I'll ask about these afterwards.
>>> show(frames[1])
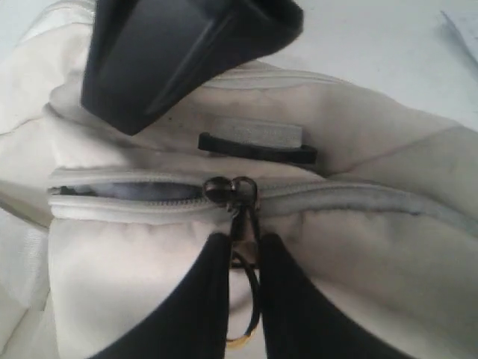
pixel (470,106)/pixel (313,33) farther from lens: Pixel (313,33).
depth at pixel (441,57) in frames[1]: 34 cm.
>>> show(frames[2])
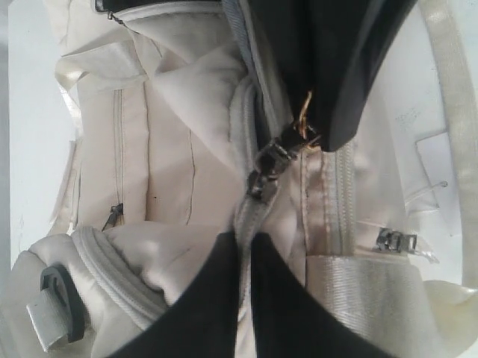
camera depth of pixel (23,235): 54 cm.
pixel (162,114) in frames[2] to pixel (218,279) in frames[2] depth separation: 30 cm.
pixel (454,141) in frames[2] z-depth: 25 cm.
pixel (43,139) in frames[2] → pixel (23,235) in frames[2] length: 14 cm.
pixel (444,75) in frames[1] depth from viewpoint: 33 cm.
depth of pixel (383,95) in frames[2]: 27 cm.
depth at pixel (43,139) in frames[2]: 55 cm.
